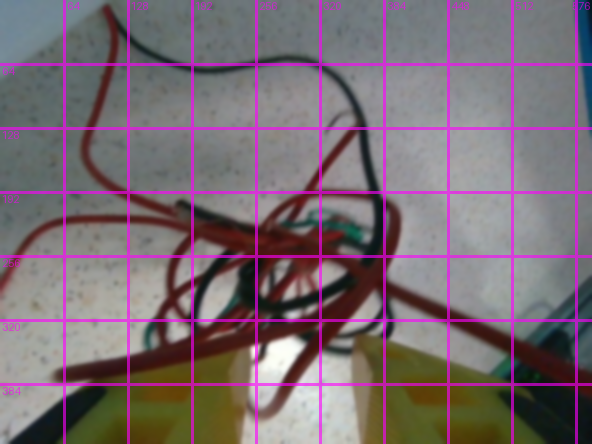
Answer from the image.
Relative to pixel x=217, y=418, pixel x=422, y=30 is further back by 23.0 cm.
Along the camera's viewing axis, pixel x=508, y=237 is 36.0 cm out.
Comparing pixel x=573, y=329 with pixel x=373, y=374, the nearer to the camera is pixel x=373, y=374.
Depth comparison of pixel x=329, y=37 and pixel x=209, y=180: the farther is pixel x=329, y=37.
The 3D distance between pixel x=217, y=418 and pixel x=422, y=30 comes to 32.0 cm.
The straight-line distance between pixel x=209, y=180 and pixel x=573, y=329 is 48.5 cm.
